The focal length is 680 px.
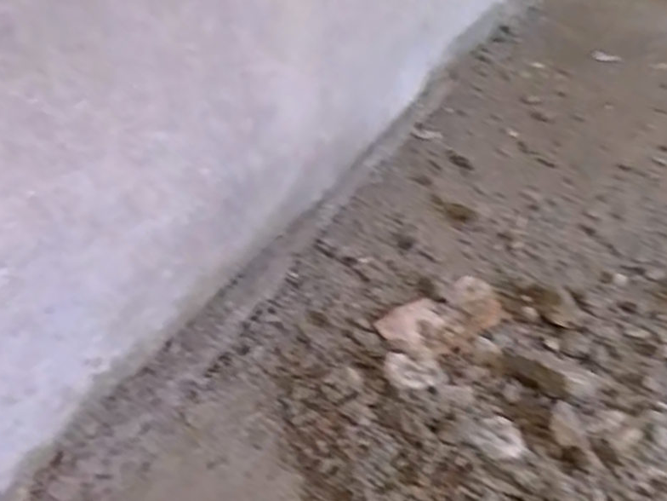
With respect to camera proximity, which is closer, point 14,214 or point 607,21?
point 14,214

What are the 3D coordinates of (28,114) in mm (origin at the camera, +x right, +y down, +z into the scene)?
(-228, -102, 502)

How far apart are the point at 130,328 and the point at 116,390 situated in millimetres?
67

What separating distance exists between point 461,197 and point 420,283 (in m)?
0.204

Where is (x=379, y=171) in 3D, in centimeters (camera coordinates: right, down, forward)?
(7.2, -12.6, 109.2)

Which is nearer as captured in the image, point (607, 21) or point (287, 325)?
point (287, 325)

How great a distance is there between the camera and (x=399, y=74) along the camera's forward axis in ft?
3.765

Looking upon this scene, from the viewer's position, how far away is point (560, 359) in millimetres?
764

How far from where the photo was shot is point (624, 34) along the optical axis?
157.7 centimetres

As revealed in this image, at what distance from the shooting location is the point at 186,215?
71.4 centimetres

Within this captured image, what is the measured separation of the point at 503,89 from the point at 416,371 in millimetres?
820

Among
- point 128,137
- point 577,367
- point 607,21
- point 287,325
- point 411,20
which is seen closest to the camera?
point 128,137

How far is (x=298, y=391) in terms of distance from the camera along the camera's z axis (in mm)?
733

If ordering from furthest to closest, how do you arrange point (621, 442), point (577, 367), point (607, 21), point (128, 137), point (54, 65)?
point (607, 21)
point (577, 367)
point (621, 442)
point (128, 137)
point (54, 65)

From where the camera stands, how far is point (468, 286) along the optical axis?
2.871 feet

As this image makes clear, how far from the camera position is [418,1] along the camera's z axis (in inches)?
43.92

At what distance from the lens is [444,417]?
673mm

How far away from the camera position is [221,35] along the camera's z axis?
0.686 meters

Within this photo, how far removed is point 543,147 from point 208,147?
667mm

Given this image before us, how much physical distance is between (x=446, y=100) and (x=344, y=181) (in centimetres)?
36.7

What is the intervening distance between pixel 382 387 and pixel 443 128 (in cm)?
63.1

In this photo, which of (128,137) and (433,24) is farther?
(433,24)

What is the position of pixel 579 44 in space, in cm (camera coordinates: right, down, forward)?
(55.1, -46.0, 155.0)
